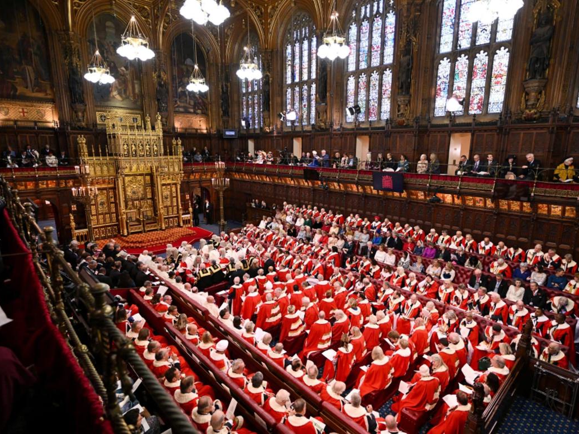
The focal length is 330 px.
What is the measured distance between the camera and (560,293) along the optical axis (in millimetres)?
8966

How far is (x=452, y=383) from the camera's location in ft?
22.7

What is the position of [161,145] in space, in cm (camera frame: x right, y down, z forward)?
(-841, -474, 2175)

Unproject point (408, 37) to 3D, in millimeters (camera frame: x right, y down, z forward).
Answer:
(6249, -9429, 16924)

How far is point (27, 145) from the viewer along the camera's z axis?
20584 mm

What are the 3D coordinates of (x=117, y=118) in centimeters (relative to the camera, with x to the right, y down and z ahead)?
(-1037, -592, 2000)

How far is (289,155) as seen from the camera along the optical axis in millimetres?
22996

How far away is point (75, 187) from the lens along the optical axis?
18535 mm

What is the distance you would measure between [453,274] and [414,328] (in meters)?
3.96

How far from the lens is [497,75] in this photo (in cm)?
1495

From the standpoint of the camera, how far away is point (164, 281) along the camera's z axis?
10.2 m

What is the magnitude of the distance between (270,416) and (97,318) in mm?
3932

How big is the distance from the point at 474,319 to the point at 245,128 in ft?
78.8

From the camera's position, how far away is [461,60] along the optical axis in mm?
16063

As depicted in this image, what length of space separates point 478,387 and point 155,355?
5.21 metres

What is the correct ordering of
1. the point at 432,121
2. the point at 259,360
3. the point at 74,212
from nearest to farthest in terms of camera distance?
the point at 259,360
the point at 432,121
the point at 74,212

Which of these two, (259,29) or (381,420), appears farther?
(259,29)

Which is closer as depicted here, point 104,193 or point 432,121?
point 432,121

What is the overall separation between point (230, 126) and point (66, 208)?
14.3m

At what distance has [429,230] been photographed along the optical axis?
15238 millimetres

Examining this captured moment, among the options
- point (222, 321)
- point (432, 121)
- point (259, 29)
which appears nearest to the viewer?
point (222, 321)

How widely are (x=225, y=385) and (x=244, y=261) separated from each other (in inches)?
285

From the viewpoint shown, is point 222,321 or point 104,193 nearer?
point 222,321
